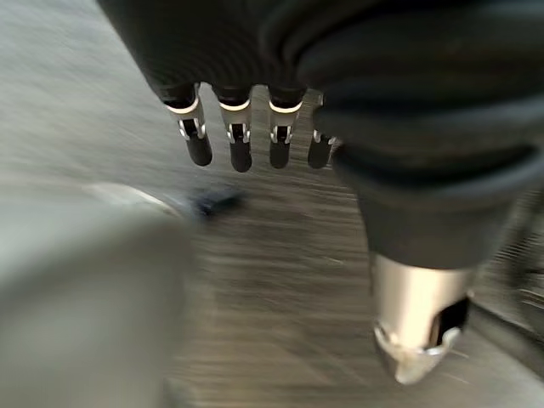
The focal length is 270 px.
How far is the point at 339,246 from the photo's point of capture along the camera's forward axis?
0.596 m

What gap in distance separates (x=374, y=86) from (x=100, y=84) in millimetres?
616

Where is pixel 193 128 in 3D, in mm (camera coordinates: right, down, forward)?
(-46, -49, 144)

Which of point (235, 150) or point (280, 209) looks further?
point (280, 209)

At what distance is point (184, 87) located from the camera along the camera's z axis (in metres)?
0.102

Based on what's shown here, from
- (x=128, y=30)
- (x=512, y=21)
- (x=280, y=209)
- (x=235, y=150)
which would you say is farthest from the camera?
(x=280, y=209)

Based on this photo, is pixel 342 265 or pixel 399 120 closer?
pixel 399 120

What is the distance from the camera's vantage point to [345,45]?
4.2 centimetres

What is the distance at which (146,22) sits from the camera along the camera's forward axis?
65 mm

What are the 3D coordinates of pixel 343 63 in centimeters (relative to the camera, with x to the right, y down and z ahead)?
(1.1, -2.6, 4.4)

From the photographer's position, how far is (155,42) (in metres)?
0.070

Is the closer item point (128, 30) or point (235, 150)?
point (128, 30)

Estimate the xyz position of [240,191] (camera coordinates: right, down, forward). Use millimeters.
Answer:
(-78, -57, 545)

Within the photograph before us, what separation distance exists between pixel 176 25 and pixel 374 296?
0.079 meters

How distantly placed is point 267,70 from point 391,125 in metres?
0.035

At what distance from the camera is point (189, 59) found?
71mm

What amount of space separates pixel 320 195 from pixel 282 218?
95 mm

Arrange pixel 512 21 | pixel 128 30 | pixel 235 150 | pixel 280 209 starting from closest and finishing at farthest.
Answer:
pixel 512 21, pixel 128 30, pixel 235 150, pixel 280 209

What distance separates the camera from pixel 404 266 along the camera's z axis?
2.06 inches

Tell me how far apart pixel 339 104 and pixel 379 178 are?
16 mm

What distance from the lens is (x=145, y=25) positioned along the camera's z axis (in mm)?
65

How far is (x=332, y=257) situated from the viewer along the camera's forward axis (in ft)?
1.964

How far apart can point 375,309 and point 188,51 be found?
0.081 meters
